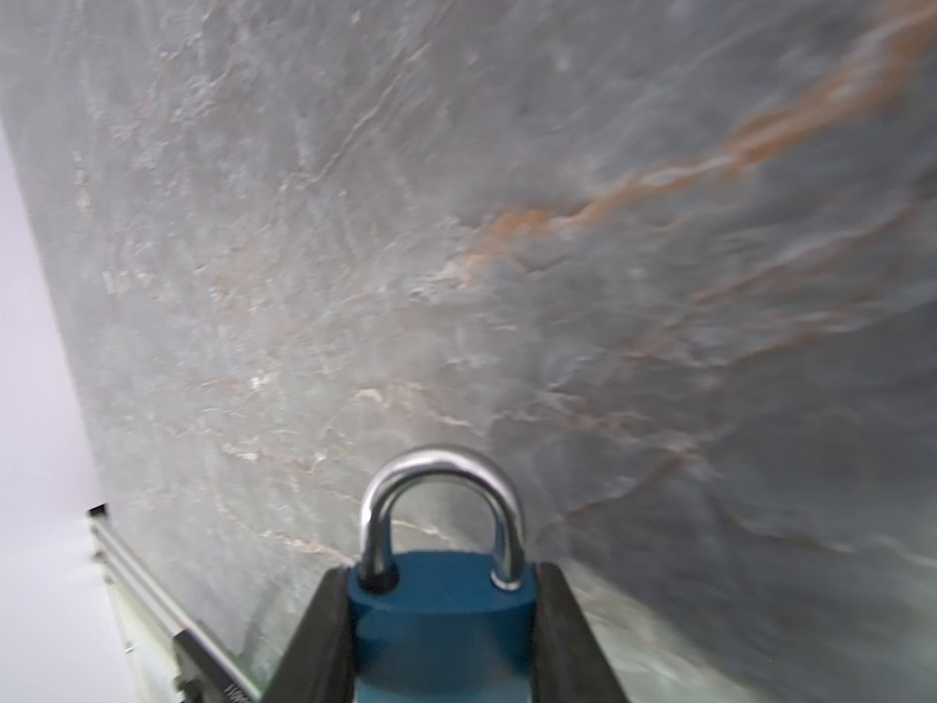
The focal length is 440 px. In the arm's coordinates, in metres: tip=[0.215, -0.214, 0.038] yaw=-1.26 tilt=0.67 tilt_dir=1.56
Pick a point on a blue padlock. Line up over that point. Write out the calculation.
Blue padlock: at (442, 618)
Spot straight below the gripper: (427, 600)
Gap right in the picture: about 0.011 m
Gap up in the picture: about 0.011 m (as if seen from straight overhead; perspective puts the point's pixel below the landing spot)
Picture right, in the arm's axes = (cos(yaw), sin(yaw)) = (cos(-1.26), sin(-1.26)) = (0.306, -0.952)
Picture up, in the arm's axes = (-sin(yaw), cos(yaw)) = (0.952, 0.306)
Move = gap right * picture right + gap up * picture up = 0.011 * (0.306, -0.952) + 0.011 * (0.952, 0.306) = (0.014, -0.007) m
Target = tip + move = (0.215, -0.214) + (0.014, -0.007) = (0.229, -0.221) m
Length of the move = sqrt(0.014^2 + (-0.007)^2) = 0.016 m
Lined up already (within 0.02 m)? 0.016 < 0.02, so yes
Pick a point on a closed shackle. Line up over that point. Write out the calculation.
Closed shackle: at (442, 465)
Spot straight below the gripper: (427, 600)
Gap right in the picture: about 0.005 m
Gap up in the picture: about 0.033 m
Picture right, in the arm's axes = (cos(yaw), sin(yaw)) = (cos(-1.26), sin(-1.26)) = (0.306, -0.952)
Picture up, in the arm's axes = (-sin(yaw), cos(yaw)) = (0.952, 0.306)
Move = gap right * picture right + gap up * picture up = 0.005 * (0.306, -0.952) + 0.033 * (0.952, 0.306) = (0.033, 0.005) m
Target = tip + move = (0.215, -0.214) + (0.033, 0.005) = (0.248, -0.209) m
Length of the move = sqrt(0.033^2 + 0.005^2) = 0.033 m
Lined up already (within 0.02 m)? 0.033 >= 0.02, so no
